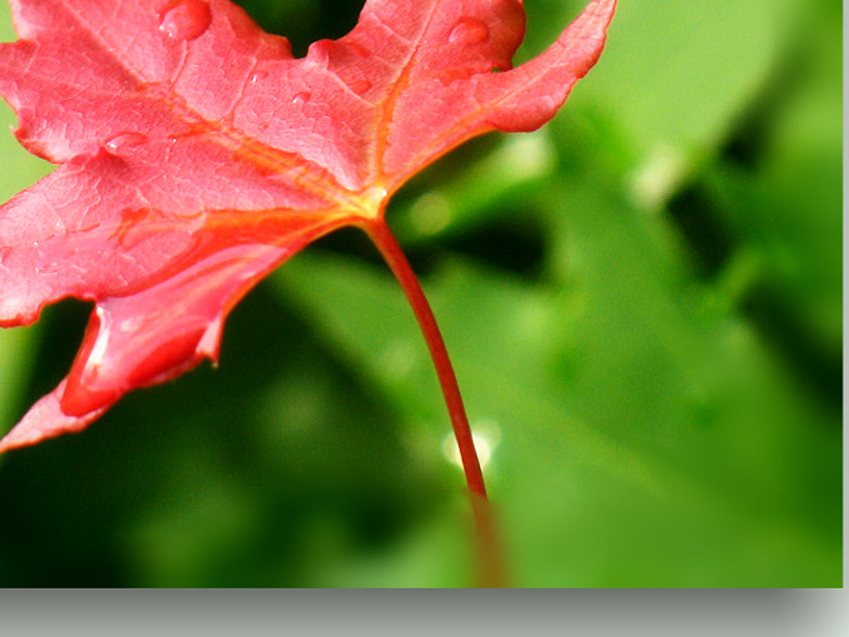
camera to the leaf stem distance pls
In cm, please.
13.2 cm

